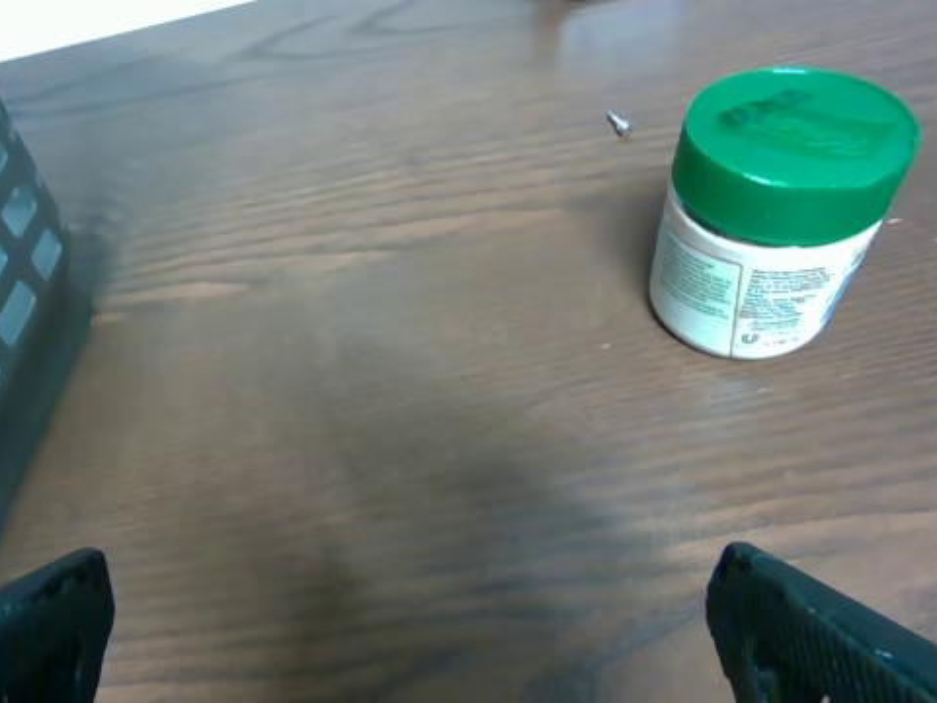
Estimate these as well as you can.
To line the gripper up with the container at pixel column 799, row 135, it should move 12.2 cm to the right and 4.7 cm up.
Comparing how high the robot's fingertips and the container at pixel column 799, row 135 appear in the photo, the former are lower.
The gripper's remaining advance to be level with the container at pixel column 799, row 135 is 13.2 cm.
